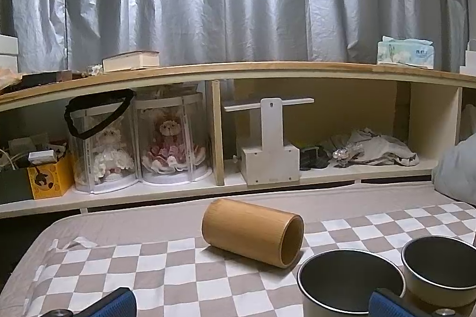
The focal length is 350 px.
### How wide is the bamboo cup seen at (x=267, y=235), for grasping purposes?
7 centimeters.

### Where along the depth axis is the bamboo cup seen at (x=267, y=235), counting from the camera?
42 centimeters.

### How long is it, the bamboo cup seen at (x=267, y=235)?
14 centimeters.

